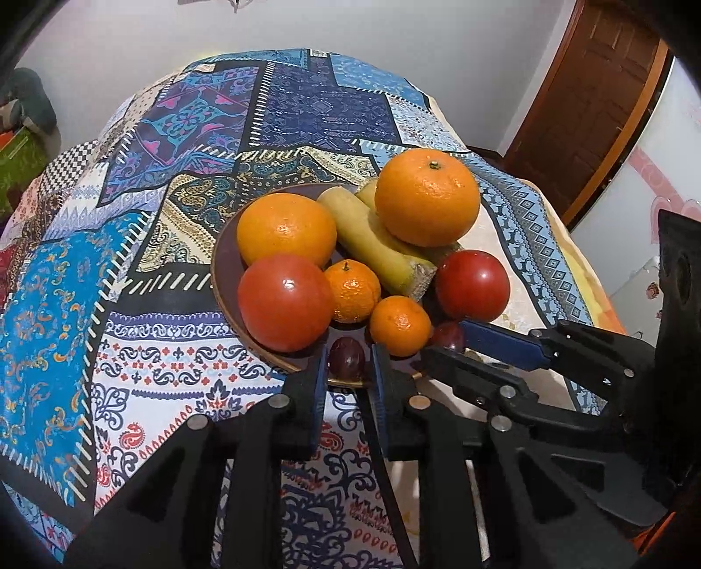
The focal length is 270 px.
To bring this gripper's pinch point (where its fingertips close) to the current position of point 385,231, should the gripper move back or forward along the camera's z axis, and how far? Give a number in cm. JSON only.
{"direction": "forward", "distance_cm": 4.3}

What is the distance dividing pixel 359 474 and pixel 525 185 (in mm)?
337

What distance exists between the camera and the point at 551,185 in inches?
57.86

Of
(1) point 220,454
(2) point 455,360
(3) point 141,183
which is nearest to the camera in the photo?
(1) point 220,454

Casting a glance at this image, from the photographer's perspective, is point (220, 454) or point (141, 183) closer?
point (220, 454)

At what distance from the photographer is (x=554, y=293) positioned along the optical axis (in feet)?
0.672

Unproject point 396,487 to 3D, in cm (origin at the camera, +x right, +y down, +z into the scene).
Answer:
(2.3, 10.4, 10.6)

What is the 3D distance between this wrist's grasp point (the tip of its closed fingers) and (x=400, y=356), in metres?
0.029

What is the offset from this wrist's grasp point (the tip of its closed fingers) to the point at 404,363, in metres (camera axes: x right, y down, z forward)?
(0.029, 0.010, 0.012)

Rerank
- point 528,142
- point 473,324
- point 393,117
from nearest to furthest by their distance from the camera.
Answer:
1. point 473,324
2. point 393,117
3. point 528,142

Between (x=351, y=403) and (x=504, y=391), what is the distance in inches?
3.12

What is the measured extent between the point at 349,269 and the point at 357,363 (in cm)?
5.3

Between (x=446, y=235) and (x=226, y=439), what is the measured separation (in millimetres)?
144

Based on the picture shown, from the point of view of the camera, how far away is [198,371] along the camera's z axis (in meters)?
0.128

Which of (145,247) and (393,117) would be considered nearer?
(145,247)

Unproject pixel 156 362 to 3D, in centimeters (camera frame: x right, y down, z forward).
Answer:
(-11.5, 4.7, 12.3)

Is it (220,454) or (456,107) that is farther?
(456,107)

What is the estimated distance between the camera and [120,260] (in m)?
0.153

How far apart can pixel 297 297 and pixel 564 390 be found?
0.706 feet

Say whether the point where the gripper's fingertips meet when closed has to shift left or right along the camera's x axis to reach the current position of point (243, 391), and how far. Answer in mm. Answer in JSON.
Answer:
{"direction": "left", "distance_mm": 56}

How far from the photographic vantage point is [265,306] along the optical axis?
113 mm

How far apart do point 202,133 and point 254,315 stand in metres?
0.289

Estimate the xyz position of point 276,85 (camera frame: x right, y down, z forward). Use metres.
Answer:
(-0.117, -0.308, 0.326)

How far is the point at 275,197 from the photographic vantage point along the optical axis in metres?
0.158

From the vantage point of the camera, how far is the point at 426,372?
0.125m

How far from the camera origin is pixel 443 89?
1276mm

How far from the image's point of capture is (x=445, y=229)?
0.473ft
